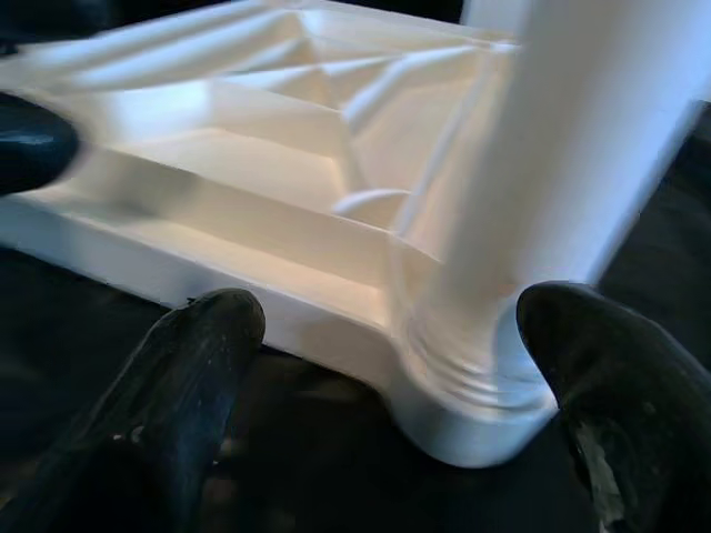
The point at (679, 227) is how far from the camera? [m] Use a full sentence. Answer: The range from the camera to the point at (679, 227) is 0.288 meters.
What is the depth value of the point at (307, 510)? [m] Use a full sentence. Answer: In this image, the depth of the point at (307, 510) is roughly 0.119 meters.
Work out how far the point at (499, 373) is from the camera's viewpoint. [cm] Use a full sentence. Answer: From where the picture was taken, the point at (499, 373) is about 11.7 centimeters away.
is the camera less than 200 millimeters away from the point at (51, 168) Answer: yes
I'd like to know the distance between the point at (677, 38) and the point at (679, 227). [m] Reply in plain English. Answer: Straight-line distance, the point at (677, 38) to the point at (679, 227): 0.264 meters.
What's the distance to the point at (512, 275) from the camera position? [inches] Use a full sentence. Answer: The camera sees the point at (512, 275) at a depth of 4.2 inches.
